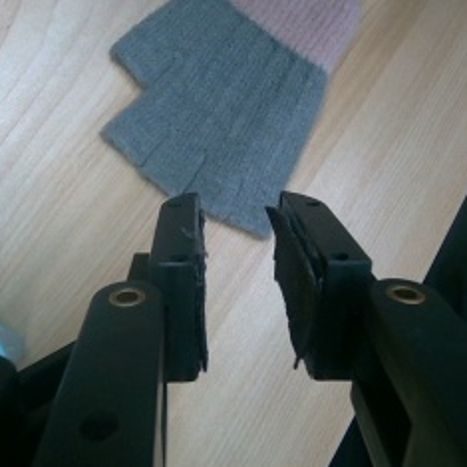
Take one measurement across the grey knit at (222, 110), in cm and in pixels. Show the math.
Physical span ≈ 9.4 cm
Endpoints: (134, 74), (303, 144)
Span in the image = √((303 − 134)² + (144 − 74)²) = 183 px
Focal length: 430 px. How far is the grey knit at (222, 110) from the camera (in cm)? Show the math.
Distance = focal length × physical span ÷ span in the image = 430 × 9.4 ÷ 183 = 22.1 cm
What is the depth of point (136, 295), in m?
0.08
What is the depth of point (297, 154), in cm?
22.9
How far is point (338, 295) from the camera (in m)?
0.08
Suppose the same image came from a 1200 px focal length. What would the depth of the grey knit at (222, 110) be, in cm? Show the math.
Distance = focal length × physical span ÷ span in the image = 1200 × 9.4 ÷ 183 = 61.6 cm
